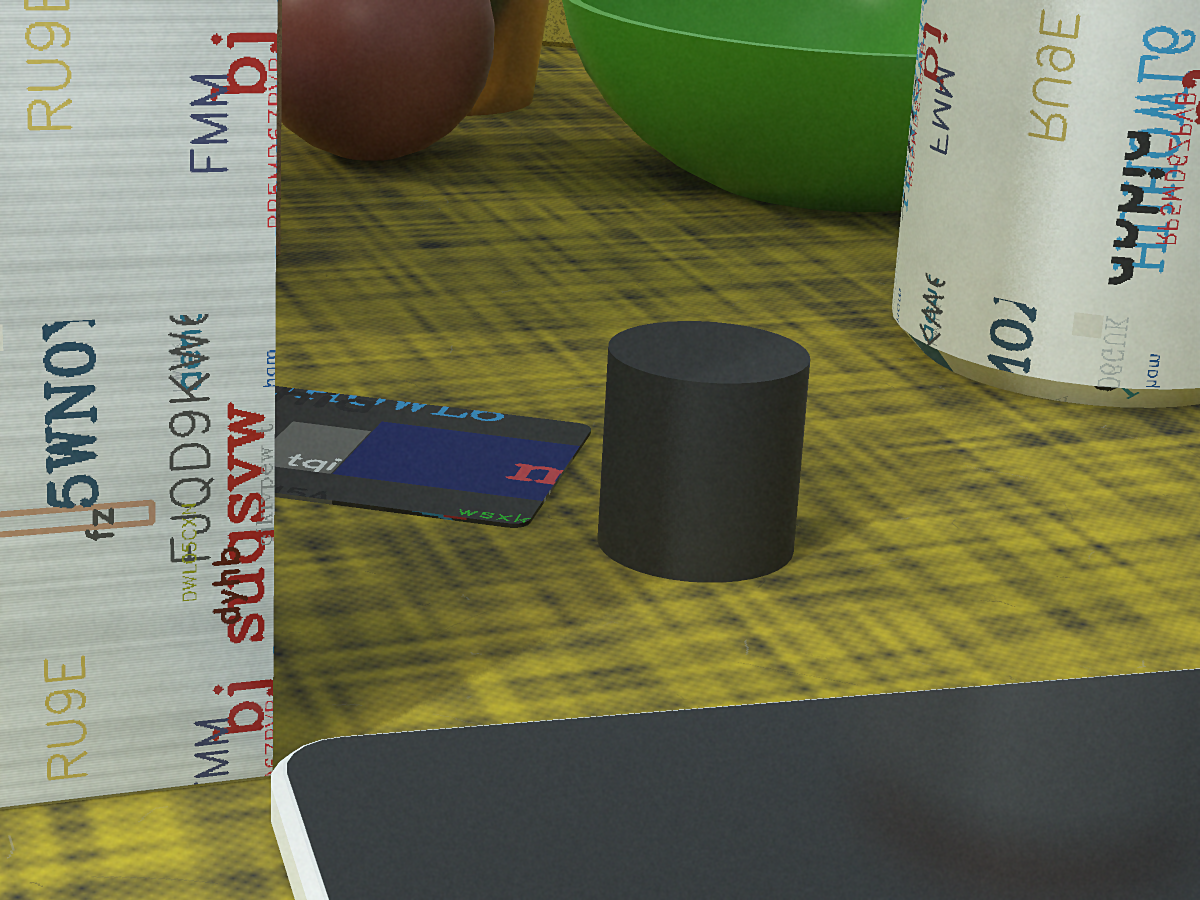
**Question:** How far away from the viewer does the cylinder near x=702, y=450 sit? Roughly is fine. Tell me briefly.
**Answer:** The depth is 38 cm.

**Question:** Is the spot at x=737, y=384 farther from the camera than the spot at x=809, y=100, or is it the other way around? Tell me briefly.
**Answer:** The spot at x=809, y=100 is the farther one.

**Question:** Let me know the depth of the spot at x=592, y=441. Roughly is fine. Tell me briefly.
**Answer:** I'd estimate 45 cm.

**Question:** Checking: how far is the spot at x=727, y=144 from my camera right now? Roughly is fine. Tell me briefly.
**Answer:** Looks like 60 cm.

